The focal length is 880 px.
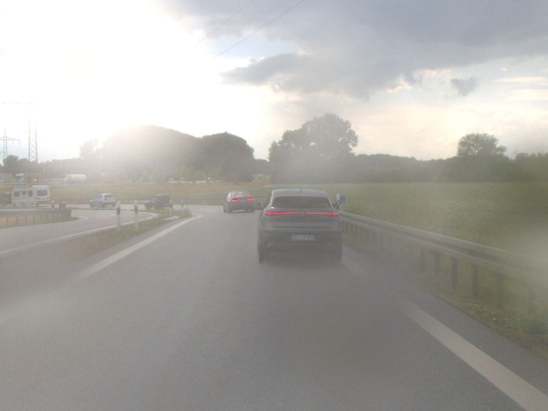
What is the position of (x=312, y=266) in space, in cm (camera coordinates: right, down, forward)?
(76, 114, 1731)

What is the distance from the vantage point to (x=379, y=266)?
57.1 ft

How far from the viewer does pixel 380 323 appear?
33.3 ft

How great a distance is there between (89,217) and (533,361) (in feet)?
84.9

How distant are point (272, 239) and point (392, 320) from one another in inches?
284

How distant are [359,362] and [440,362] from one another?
709 mm

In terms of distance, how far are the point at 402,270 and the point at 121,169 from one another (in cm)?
1726

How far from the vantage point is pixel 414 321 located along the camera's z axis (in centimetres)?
1040

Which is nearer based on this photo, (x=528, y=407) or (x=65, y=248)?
(x=528, y=407)

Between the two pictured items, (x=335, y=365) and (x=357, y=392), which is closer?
(x=357, y=392)

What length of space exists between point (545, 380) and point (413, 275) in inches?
337

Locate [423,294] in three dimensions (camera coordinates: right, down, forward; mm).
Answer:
(2177, 1234, 12820)

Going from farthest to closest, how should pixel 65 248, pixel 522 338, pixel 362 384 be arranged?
pixel 65 248 > pixel 522 338 > pixel 362 384

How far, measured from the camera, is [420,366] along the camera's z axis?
772cm

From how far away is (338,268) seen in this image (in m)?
17.3

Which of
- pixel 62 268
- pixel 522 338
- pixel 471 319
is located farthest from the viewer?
pixel 62 268

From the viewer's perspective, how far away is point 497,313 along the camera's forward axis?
11.2 metres

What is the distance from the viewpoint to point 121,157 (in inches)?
1273

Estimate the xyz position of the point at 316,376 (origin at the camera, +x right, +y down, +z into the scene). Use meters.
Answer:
(0.34, 1.33, 7.16)

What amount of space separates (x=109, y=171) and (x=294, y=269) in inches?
645

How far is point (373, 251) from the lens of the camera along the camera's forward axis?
21049 mm

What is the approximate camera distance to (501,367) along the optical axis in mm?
7677

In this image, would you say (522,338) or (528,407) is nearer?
(528,407)
